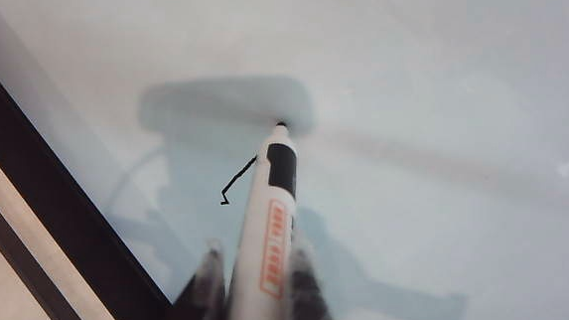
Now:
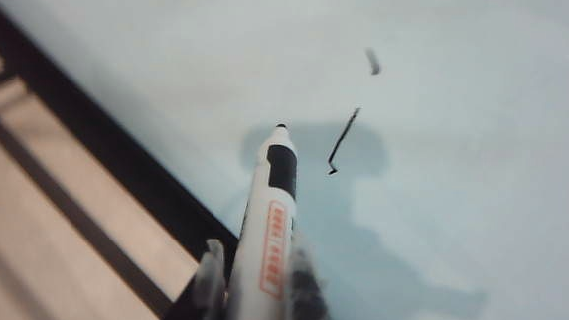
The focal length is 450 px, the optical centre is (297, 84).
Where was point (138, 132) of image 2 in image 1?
[23, 104]
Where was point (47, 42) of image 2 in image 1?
out of view
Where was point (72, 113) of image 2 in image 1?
out of view
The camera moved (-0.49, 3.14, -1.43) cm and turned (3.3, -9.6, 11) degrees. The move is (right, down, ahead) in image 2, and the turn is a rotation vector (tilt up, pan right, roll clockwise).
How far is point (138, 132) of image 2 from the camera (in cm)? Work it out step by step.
In image 1: (23, 104)
Lens distortion: small
Without the rotation = (23, 104) rotated by (-3.3, 9.6, -11) degrees = (126, 169)
Shift in y = 169 − 132 = 37 px
Pixels from centre = 169 − 84 = 85 px
Depth = (focal length × move down − pixels from centre × move ahead) / shift = (450 × 3.14 − 85 × (-1.43)) / 37 = (1413 − (-121.55)) / 37 = 1534.55 / 37 = 41.5 cm
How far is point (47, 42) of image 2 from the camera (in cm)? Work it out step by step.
In image 1: out of view, so can't triangulate
Depth ≈ 45.4 cm
